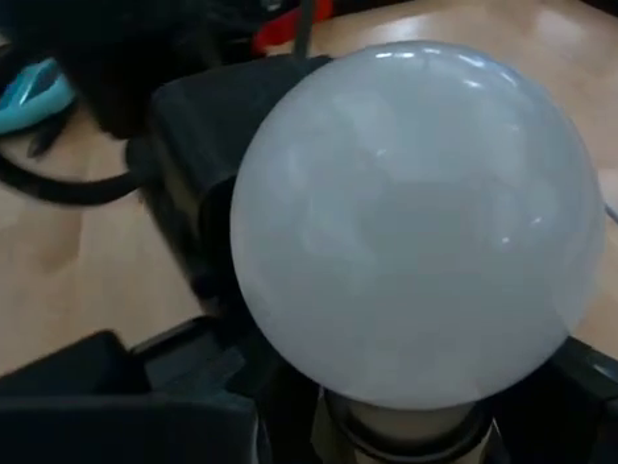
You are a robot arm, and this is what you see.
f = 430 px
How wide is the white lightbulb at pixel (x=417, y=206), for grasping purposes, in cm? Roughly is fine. 6 cm.
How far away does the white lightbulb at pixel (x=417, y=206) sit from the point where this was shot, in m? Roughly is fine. 0.06 m.
